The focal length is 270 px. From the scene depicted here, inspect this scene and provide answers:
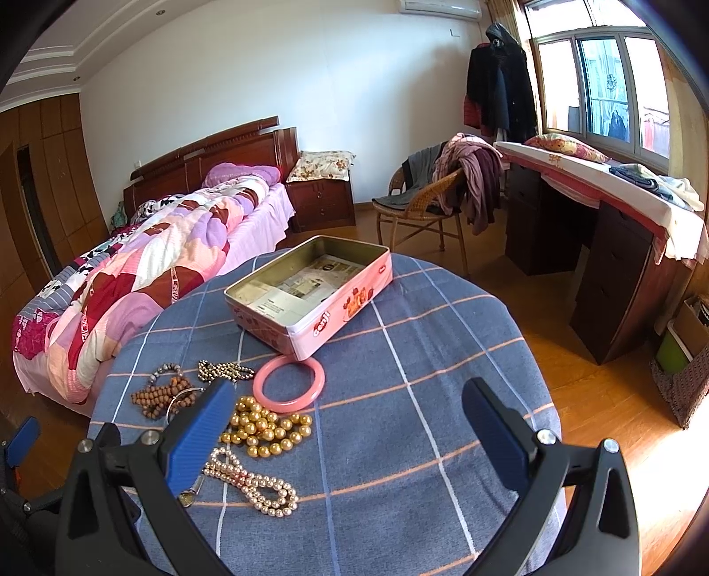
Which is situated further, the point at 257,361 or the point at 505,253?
the point at 505,253

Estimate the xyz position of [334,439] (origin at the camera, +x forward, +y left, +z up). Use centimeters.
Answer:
(21.4, 1.0, -11.9)

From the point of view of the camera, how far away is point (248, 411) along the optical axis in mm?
238

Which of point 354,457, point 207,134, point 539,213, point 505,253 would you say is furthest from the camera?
point 207,134

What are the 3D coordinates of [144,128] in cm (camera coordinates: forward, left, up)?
(182.1, 214.0, 184.1)

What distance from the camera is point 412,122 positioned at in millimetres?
2030

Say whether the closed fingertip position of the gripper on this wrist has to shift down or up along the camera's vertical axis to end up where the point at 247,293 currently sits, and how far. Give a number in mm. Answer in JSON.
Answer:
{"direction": "up", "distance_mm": 50}

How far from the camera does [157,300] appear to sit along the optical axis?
1.991ft

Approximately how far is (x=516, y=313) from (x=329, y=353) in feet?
3.904

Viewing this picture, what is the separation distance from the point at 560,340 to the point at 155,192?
3.384 m

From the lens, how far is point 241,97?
1822 millimetres

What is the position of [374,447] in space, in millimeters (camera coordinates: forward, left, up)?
(202, -23, -120)

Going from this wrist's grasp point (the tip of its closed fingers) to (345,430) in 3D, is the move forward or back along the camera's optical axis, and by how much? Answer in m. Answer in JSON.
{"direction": "forward", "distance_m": 0.091}

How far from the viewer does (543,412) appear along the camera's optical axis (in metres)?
0.183

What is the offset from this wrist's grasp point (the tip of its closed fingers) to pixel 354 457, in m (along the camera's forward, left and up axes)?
(0.069, -0.006, -0.091)

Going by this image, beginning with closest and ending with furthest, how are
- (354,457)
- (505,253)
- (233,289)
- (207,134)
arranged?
(354,457) < (233,289) < (505,253) < (207,134)

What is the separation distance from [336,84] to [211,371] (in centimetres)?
250.9

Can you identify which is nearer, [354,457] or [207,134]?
[354,457]

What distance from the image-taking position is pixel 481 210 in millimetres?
1034

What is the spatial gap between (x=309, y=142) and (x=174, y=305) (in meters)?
2.244

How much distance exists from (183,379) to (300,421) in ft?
0.518

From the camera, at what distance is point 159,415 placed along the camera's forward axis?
0.243 metres

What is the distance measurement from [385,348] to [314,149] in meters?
2.390

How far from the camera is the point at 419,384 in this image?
247mm

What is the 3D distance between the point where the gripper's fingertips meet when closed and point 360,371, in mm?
150

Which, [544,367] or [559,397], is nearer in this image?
[559,397]

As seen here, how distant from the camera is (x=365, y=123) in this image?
2043mm
